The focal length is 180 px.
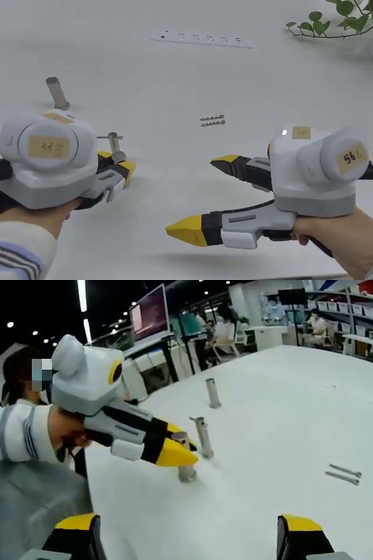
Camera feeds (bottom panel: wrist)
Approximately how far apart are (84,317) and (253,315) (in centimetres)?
500.0

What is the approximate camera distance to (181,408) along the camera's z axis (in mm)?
432

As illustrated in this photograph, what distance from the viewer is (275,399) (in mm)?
359

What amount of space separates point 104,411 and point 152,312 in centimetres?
69.9

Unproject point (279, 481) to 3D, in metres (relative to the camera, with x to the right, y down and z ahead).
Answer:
(0.113, 0.070, 0.183)

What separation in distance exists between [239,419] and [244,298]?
19.880ft

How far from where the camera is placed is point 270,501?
164 mm

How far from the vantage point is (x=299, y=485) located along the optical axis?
167 mm

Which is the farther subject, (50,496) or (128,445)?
(50,496)

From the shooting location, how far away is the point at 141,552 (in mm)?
145

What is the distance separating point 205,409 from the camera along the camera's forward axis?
0.395 m

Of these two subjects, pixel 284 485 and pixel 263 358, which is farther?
pixel 263 358

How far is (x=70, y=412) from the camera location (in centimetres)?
16.5

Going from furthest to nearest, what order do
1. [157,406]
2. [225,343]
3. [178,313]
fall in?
[225,343] → [178,313] → [157,406]

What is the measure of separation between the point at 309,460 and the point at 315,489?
4.8 cm

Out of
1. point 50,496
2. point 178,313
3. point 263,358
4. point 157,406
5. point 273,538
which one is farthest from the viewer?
point 178,313

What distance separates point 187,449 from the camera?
0.199 metres

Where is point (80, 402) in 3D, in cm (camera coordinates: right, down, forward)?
(-10.1, -1.9, 14.8)

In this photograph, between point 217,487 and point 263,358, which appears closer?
point 217,487

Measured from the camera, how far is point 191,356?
85.58 inches

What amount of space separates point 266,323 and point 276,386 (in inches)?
197.62

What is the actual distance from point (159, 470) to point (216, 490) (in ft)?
0.315

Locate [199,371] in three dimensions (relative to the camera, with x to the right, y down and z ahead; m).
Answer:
(0.169, -0.650, 2.327)
